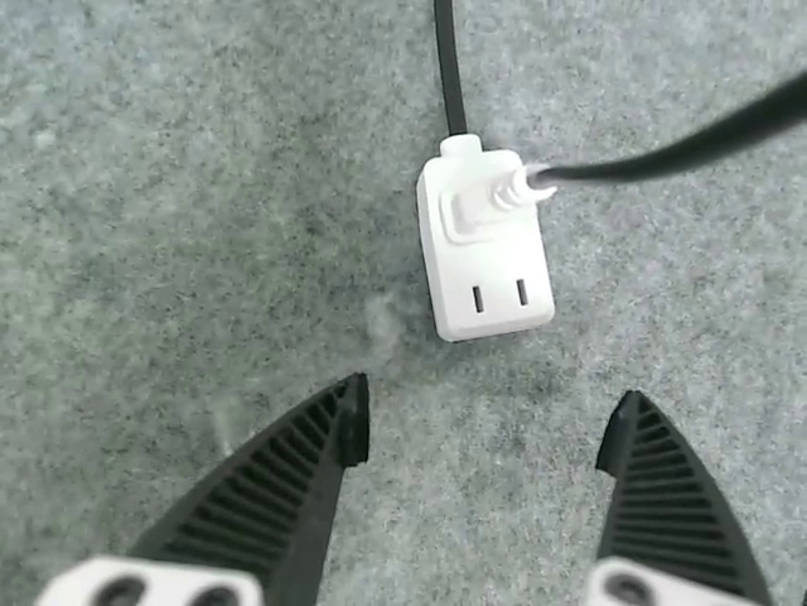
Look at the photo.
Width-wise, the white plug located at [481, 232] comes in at 0.031 meters.
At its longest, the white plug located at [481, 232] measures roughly 0.049 meters.
